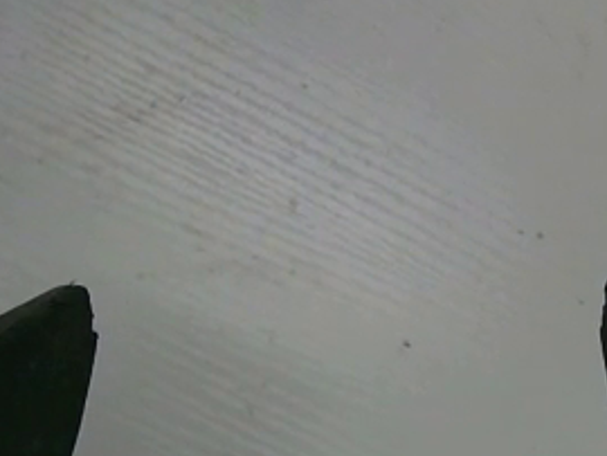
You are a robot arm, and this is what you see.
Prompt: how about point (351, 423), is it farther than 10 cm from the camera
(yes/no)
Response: yes

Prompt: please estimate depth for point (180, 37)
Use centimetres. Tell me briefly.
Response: Estimated at 25.8 cm.

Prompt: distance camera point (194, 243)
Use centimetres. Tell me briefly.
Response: Roughly 25.8 cm.

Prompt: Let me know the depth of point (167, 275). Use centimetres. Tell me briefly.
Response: Close to 25.6 cm.

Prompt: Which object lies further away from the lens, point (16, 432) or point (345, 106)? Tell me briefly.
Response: Looks like point (345, 106).

